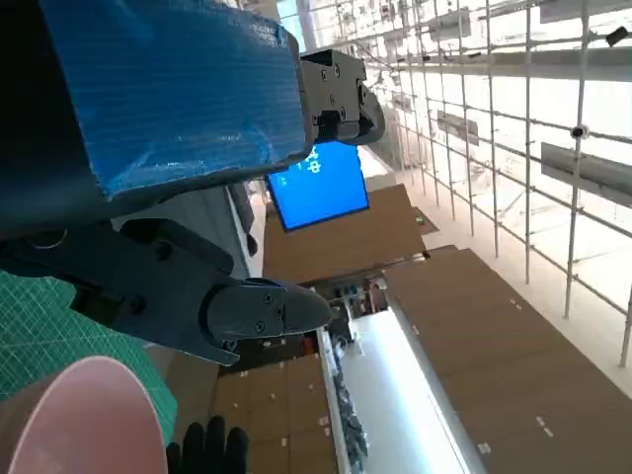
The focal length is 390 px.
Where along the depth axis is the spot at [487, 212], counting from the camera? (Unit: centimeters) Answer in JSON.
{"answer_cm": 437.0}

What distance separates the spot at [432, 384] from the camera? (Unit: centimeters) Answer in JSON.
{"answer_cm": 268.7}

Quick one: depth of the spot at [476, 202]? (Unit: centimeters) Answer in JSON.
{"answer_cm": 457.3}

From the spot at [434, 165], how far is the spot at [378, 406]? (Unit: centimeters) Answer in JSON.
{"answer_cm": 338.5}

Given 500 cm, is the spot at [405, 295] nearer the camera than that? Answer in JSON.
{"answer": true}

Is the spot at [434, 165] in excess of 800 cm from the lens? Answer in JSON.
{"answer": false}

